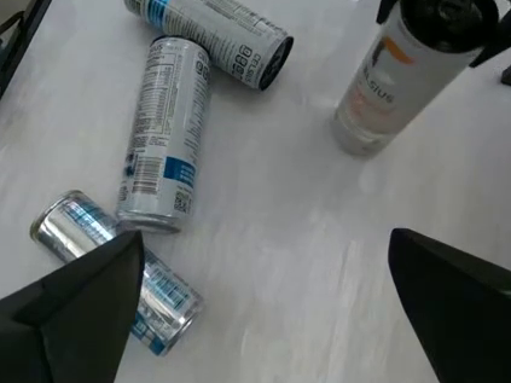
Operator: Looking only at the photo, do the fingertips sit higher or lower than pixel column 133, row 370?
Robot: The fingertips are higher in the photo.
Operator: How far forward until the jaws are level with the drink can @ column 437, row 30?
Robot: 14.8 centimeters ahead.
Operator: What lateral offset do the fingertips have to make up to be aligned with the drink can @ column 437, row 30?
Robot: Something like 11.2 centimeters right.
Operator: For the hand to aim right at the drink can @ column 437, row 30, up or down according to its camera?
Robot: Up, in the image.
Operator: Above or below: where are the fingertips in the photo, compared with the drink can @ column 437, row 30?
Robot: In the photo, the fingertips are below the drink can @ column 437, row 30.
